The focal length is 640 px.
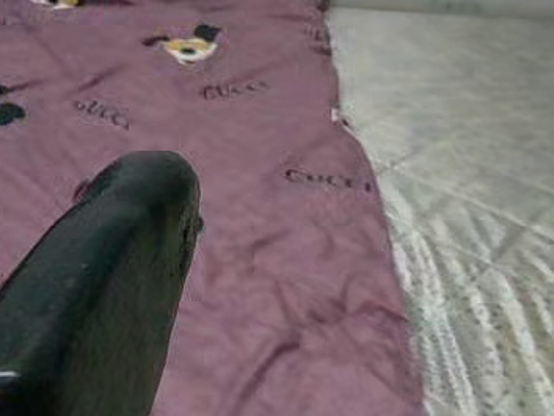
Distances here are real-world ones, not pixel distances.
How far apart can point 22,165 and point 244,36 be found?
43.6cm

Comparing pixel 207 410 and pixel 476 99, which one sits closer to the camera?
pixel 207 410

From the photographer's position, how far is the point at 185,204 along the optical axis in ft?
0.330

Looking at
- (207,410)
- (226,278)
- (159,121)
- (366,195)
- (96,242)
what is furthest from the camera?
(159,121)

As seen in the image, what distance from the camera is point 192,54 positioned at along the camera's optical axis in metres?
0.973

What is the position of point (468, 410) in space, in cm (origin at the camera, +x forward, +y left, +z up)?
(50.6, -15.2, -16.0)

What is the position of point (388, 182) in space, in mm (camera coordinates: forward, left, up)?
(765, -135, 30)

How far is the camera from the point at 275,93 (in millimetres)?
884

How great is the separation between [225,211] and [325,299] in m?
0.158

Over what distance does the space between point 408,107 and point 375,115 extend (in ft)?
0.203

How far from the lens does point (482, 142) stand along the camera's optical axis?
0.858m

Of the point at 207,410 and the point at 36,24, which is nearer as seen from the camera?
the point at 207,410

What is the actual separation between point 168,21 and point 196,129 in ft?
1.119

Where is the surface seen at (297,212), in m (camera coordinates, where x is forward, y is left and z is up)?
(0.672, -0.022, -0.004)

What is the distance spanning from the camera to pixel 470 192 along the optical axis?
2.483ft

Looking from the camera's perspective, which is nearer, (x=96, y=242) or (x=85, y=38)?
(x=96, y=242)

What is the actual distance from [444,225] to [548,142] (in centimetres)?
28.2

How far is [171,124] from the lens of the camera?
814 millimetres

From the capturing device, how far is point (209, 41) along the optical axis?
3.314 ft

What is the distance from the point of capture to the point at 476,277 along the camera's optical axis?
0.632m

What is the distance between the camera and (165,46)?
98.8 centimetres

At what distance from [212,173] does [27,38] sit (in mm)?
445

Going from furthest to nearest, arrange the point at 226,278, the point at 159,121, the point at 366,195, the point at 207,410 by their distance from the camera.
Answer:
the point at 159,121 > the point at 366,195 > the point at 226,278 > the point at 207,410
